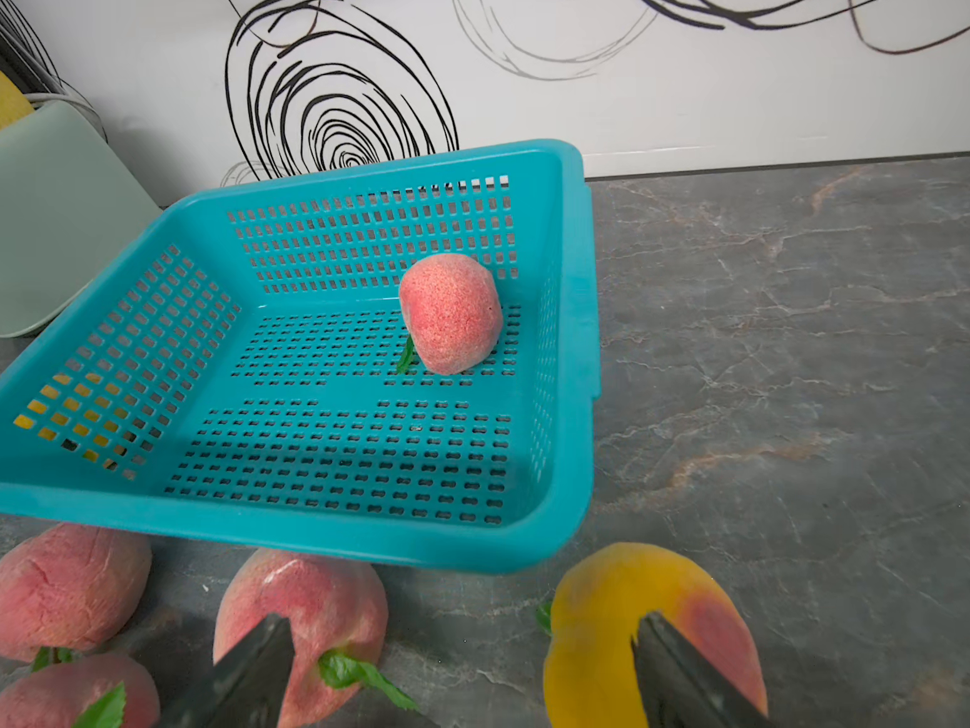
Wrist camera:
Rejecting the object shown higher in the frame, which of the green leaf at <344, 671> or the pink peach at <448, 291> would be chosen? the green leaf
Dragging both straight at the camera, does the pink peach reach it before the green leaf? no
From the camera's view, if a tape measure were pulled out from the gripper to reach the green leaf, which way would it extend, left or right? left
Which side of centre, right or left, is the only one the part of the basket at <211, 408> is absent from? right
